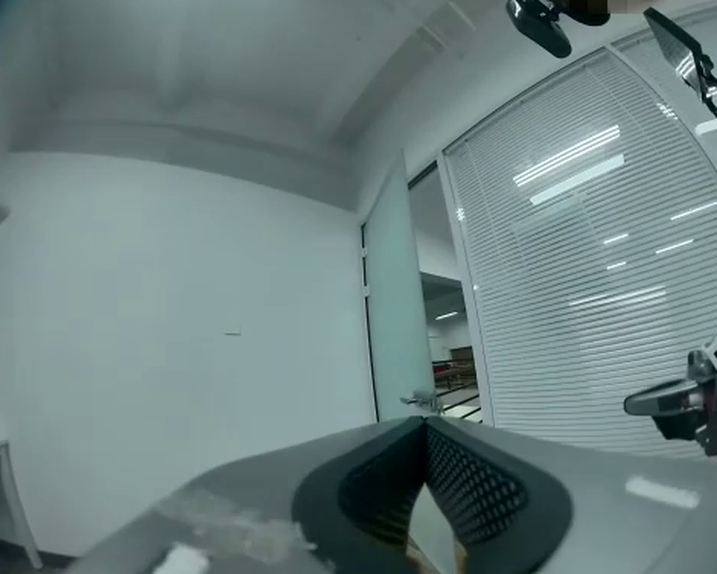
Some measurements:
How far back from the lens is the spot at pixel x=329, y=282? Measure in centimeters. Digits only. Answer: 170.4
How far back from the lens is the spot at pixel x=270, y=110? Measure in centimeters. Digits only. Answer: 189.3
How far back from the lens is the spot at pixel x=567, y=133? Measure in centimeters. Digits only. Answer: 61.9
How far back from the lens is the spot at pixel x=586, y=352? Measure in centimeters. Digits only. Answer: 52.8
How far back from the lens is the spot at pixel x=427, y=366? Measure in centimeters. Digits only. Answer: 81.3
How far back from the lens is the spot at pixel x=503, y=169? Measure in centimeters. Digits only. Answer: 89.3
